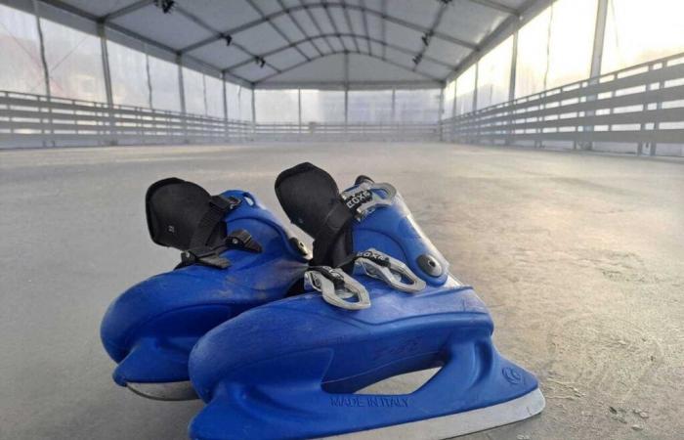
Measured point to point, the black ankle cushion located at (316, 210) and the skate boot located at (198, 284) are 6.1 in apart.
